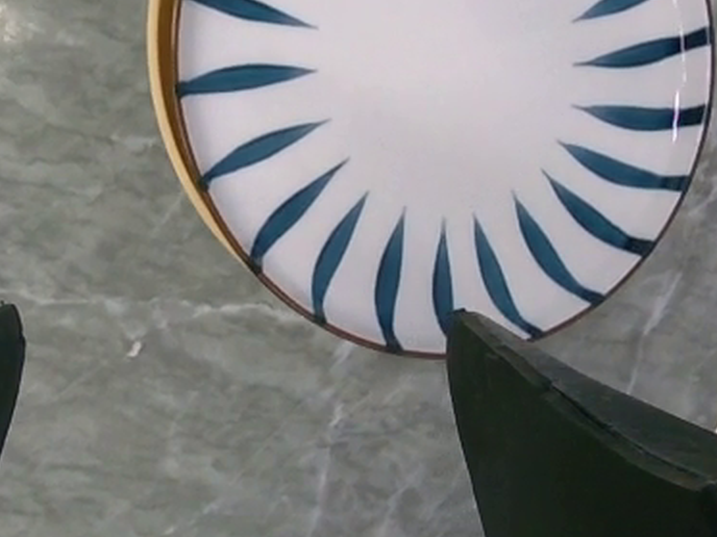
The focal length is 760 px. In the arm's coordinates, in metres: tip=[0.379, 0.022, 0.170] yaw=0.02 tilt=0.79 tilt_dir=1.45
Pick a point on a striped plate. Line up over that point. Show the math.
Striped plate: at (445, 47)
Where the gripper would land: (194, 244)
Error right in the image ~ 0.089 m
Error up in the image ~ 0.074 m
Image right, in the arm's axes = (cos(yaw), sin(yaw)) = (cos(0.02), sin(0.02)) = (1.000, 0.020)
Image up, in the arm's axes = (-sin(yaw), cos(yaw)) = (-0.020, 1.000)
Move = error right * image right + error up * image up = 0.089 * (1.000, 0.020) + 0.074 * (-0.020, 1.000) = (0.088, 0.076) m
New position = tip + move = (0.379, 0.022) + (0.088, 0.076) = (0.467, 0.098) m
Length of the move = sqrt(0.088**2 + 0.076**2) = 0.116 m
Already lined up (within 0.02 m)? 0.116 >= 0.02, so no
